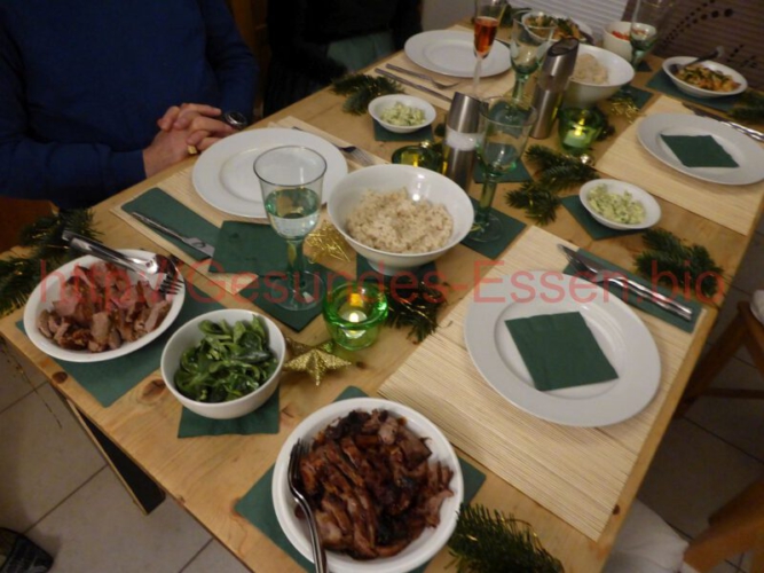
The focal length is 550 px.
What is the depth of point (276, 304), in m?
0.824
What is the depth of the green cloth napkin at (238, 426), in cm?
71.7
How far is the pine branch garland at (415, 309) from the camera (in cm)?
79.6
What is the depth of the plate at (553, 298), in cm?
78.0
